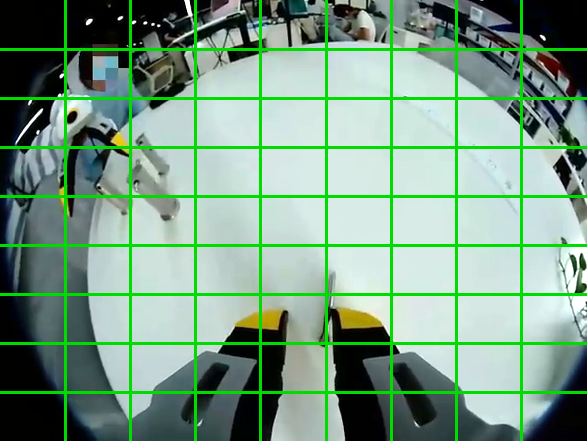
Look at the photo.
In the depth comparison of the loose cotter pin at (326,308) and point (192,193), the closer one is the loose cotter pin at (326,308).
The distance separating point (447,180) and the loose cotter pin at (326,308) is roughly 0.184 meters.
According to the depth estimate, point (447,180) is 0.169 meters from the camera.
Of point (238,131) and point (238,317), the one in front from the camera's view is point (238,317).
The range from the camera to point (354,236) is 0.149 meters.
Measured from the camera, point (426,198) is 0.160 meters away.
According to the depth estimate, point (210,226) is 0.161 meters from the camera.
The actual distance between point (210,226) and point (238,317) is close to 0.083 meters.
